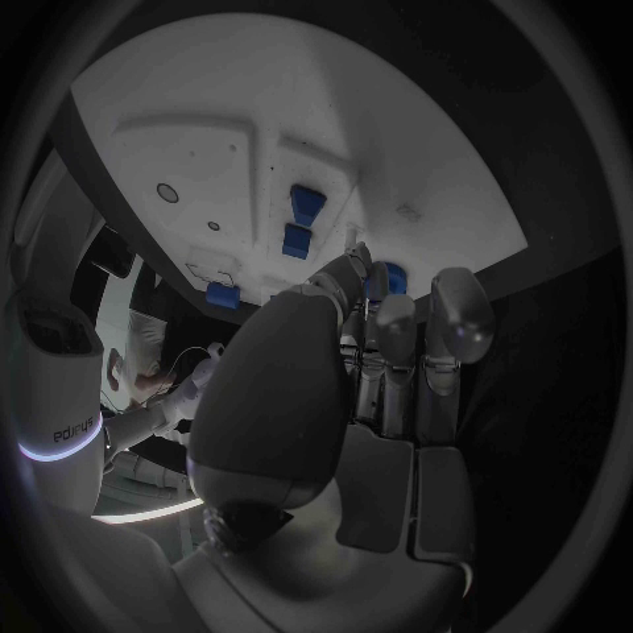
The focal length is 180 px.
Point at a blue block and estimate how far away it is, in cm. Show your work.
Position in the image: (306, 203)
Edges: (297, 223), (310, 190)
Size in the image = √((310 - 297)² + (223 - 190)²) = 35 px
Physical size ≈ 2.0 cm
Distance from the camera = focal length · physical size / size in the image = 180 · 2.0 / 35 = 10.3 cm
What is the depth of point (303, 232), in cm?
14.1
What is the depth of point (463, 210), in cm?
9.7
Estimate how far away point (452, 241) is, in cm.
12.5
